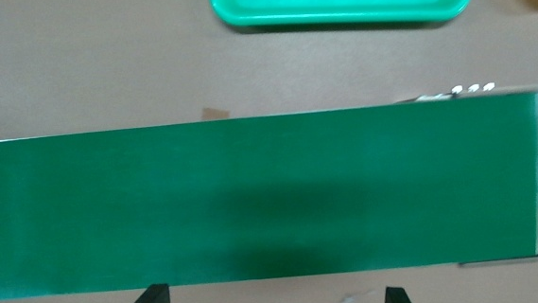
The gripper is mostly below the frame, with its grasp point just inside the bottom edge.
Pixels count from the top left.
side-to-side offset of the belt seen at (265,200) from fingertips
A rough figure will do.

My estimate is 2 cm to the left.

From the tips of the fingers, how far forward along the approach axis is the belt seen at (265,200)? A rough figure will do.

About 17 cm, forward only.

